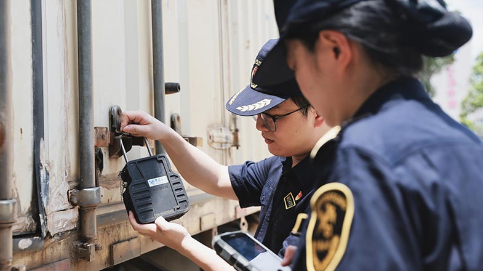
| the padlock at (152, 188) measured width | 13 centimeters |
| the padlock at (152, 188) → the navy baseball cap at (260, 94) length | 33 centimeters |
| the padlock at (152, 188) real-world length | 22 centimeters |
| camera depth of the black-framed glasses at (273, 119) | 168 centimeters |
